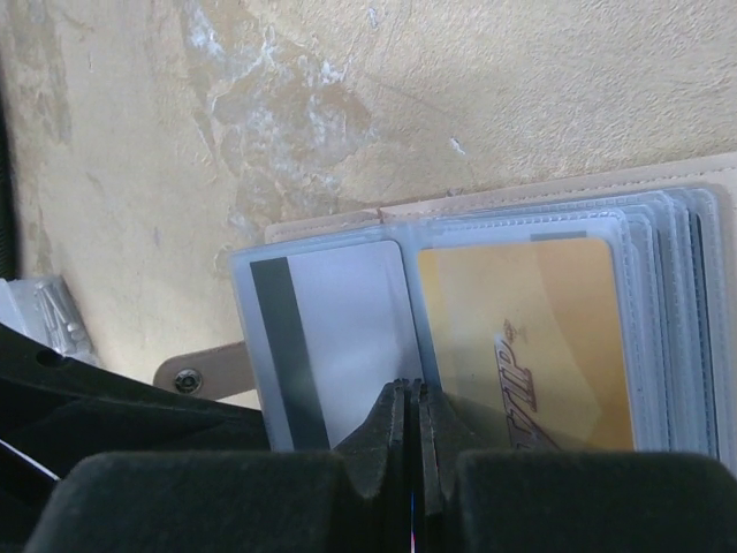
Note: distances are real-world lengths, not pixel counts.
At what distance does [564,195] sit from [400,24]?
0.211ft

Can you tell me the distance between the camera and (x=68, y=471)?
170 mm

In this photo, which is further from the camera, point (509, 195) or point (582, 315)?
point (509, 195)

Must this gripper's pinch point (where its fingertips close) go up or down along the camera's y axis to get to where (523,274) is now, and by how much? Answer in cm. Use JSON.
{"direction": "up", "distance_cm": 2.9}

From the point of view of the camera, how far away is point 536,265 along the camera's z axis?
0.334 ft

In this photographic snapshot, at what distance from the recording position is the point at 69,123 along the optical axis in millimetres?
303

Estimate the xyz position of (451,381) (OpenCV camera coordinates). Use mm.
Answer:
(23, 28, 132)

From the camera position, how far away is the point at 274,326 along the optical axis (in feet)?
0.523

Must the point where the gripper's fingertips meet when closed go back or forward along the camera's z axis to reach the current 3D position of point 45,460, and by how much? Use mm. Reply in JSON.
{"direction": "forward", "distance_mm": 18}

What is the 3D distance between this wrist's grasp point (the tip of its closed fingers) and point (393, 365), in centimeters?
0.9

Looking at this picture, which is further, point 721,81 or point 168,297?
point 168,297

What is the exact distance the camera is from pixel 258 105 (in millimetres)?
183

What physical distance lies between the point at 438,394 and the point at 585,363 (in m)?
0.042

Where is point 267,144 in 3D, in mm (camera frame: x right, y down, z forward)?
(-36, -47, 185)

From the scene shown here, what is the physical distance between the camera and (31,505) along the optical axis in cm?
16.6

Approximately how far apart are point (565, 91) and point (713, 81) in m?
0.029

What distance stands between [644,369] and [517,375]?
0.029 meters

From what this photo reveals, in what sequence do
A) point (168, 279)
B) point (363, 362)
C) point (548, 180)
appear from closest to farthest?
point (548, 180), point (363, 362), point (168, 279)

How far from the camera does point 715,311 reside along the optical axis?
0.285 ft

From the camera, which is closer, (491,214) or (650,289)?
(650,289)

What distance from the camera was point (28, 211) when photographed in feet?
1.315

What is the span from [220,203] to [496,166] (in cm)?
13.1

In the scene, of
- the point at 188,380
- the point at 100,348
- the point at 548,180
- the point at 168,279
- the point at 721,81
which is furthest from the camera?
the point at 100,348

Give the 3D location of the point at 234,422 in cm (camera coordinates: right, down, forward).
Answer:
(-4.3, 4.8, 16.8)

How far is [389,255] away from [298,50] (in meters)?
0.074

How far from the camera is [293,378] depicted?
162 millimetres

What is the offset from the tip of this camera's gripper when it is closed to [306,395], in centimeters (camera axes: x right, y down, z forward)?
(-3.3, 1.0, 1.7)
